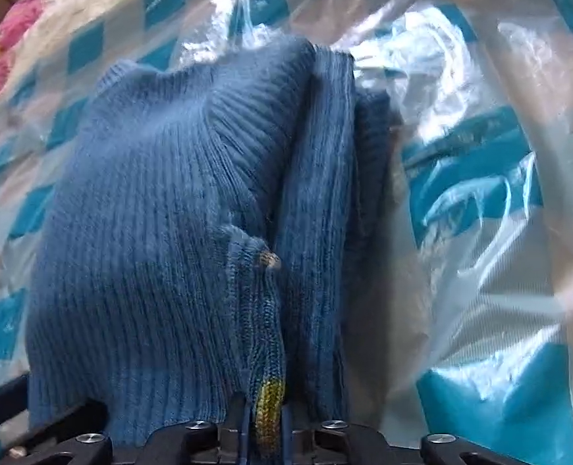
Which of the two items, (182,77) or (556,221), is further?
(182,77)

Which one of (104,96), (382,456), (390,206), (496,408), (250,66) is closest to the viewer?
(382,456)

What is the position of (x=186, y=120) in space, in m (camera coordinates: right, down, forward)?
(-0.046, -0.053, 0.222)

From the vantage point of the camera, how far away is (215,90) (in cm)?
22.9

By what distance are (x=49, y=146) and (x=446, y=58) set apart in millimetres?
377

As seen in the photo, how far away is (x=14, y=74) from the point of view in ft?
2.282

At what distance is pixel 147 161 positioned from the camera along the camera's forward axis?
220mm

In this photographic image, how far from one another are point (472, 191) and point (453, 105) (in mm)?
54

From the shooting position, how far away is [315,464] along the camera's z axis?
0.296ft

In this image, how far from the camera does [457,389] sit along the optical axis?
0.454 ft

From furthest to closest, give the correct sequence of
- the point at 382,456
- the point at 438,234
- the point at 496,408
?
the point at 438,234
the point at 496,408
the point at 382,456

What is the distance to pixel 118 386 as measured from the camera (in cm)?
17.5

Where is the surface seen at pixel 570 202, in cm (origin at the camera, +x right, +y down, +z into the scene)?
(10.7, -1.4, 16.4)

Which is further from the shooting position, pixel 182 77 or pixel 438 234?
pixel 182 77

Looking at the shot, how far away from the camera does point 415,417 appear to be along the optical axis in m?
0.150

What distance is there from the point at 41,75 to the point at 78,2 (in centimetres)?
30.6

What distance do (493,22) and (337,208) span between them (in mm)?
156

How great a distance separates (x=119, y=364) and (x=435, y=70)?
0.670 ft

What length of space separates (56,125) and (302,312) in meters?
0.417

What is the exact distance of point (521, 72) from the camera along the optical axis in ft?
0.691

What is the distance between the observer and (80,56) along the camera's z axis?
0.506 metres

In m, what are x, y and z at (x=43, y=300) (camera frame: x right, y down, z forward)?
(-0.117, 0.031, 0.214)

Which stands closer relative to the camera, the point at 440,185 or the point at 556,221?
the point at 556,221
